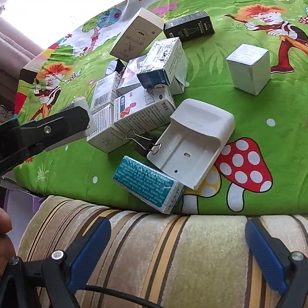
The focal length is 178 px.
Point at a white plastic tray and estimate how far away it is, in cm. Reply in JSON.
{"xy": [192, 144], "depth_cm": 18.5}
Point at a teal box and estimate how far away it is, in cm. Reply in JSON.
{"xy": [147, 184], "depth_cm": 16.1}
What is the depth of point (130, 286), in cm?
10.7
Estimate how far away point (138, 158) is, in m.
0.208
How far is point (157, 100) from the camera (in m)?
0.174
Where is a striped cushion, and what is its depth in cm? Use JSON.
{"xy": [175, 278], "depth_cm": 10.4}
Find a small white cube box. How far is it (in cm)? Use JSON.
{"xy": [247, 68], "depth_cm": 14.7}
